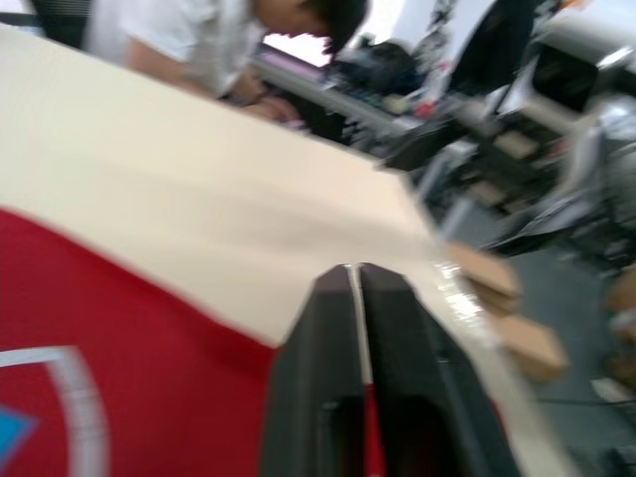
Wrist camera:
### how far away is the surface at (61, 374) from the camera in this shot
157 mm

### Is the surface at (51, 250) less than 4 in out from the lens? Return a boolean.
false

